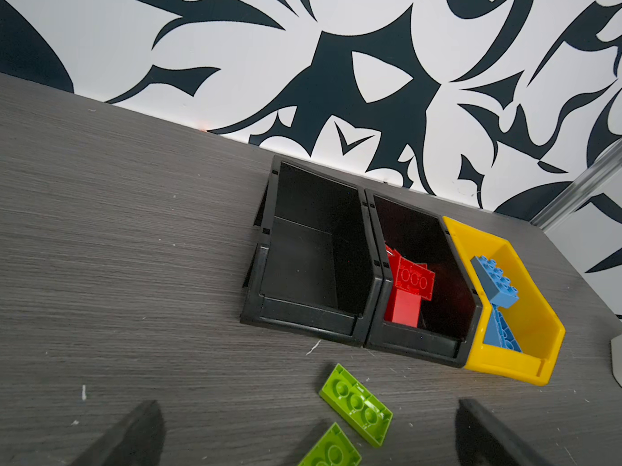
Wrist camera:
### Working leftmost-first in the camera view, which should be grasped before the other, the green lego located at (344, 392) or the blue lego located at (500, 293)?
the green lego

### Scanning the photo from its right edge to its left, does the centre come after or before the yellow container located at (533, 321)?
after

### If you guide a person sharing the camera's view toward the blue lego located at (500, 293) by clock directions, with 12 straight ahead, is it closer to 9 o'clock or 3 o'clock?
3 o'clock

